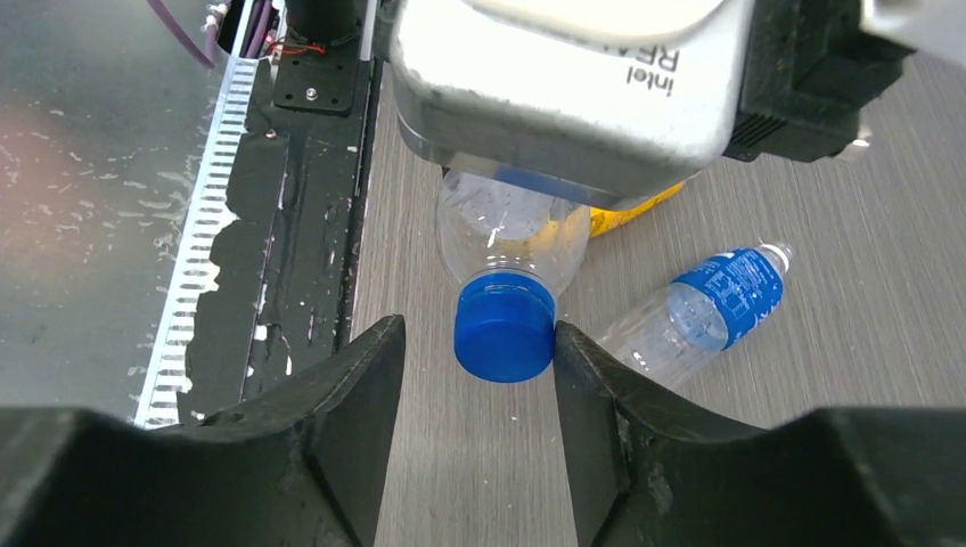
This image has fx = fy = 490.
If the bottle near [705, 310] were in the middle of the frame, which direction, right or left, would the camera turn to put the blue cap near [505, 308] there instead?
a. right
b. left
b. left
Gust hitting the bottle near [705, 310] on its centre-facing side: would it move left or right in the photo?
a. right
b. left
a. right
